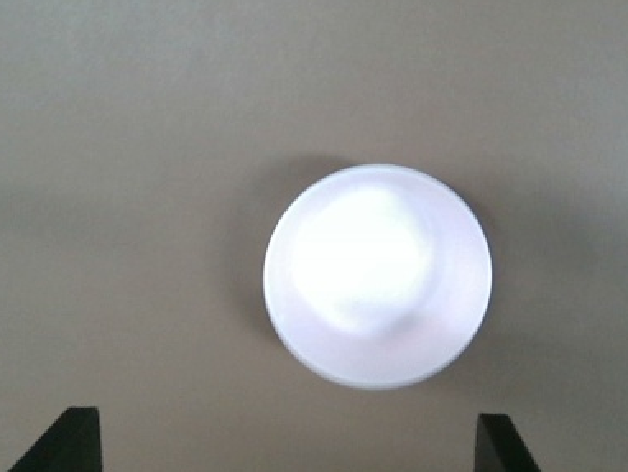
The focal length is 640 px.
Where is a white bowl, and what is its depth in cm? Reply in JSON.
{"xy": [377, 277], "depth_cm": 37.0}
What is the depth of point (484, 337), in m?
0.381
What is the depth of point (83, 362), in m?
0.381
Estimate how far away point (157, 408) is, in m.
0.385
